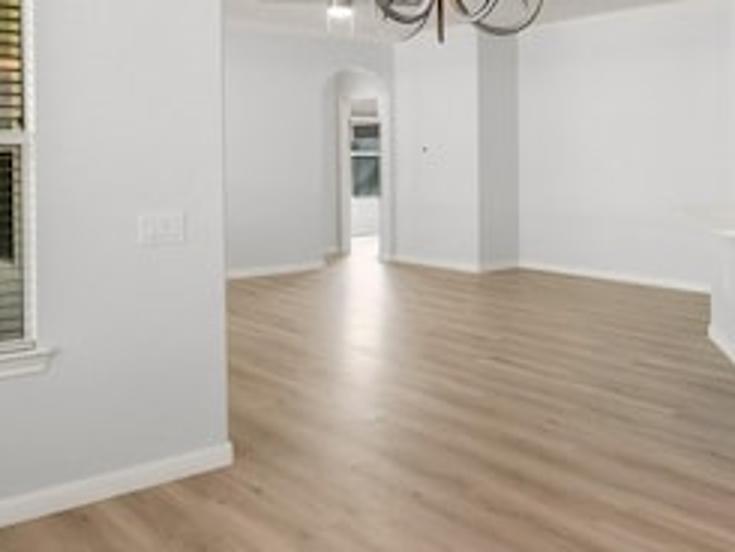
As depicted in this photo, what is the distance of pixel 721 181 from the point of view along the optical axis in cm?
705

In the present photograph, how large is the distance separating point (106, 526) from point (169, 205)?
3.68 feet

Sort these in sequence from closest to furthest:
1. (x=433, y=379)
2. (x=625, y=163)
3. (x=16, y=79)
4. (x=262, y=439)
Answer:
(x=16, y=79), (x=262, y=439), (x=433, y=379), (x=625, y=163)

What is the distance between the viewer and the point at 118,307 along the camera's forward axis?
11.4 ft

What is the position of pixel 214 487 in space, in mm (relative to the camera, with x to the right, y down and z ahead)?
(-525, 768, 3580)

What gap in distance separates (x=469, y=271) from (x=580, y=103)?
2.09 m

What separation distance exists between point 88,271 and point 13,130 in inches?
21.5

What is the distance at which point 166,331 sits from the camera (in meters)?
3.57

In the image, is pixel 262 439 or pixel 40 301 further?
pixel 262 439

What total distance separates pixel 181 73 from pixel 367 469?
1.71m

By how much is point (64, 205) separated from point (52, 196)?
1.9 inches

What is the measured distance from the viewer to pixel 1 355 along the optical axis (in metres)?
3.30

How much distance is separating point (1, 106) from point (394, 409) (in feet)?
7.20

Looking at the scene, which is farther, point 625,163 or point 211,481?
point 625,163

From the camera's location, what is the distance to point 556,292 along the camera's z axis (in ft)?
24.7

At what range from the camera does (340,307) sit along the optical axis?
7.34 m

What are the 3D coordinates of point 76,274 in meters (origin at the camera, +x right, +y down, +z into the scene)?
(-0.98, -0.03, 3.37)

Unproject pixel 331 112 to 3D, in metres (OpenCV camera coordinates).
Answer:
(-0.36, -1.87, 9.85)

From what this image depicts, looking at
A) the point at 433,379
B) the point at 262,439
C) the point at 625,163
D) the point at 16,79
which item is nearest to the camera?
the point at 16,79

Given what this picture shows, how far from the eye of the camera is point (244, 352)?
5.85 meters

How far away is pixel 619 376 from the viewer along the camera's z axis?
15.5 feet

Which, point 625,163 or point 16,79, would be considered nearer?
point 16,79

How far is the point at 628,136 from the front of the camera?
306 inches
